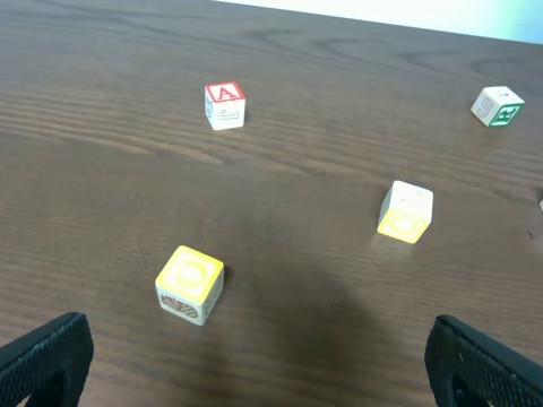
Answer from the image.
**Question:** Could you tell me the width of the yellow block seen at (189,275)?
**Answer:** 2.9 cm

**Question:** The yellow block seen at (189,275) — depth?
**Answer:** 20.7 cm

